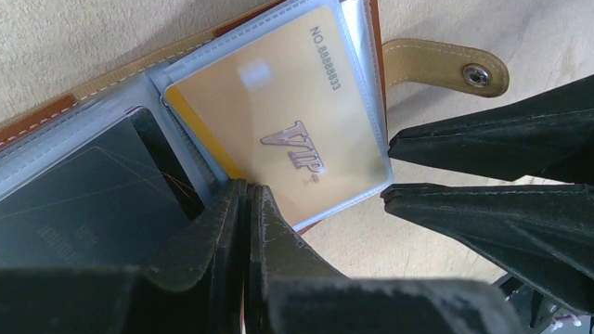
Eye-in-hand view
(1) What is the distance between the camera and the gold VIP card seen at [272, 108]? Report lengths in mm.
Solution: ~126 mm
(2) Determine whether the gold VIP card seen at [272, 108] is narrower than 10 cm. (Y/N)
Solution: Y
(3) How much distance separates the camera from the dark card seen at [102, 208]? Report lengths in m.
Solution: ~0.111 m
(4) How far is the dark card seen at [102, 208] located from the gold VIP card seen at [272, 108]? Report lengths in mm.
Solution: ~58 mm
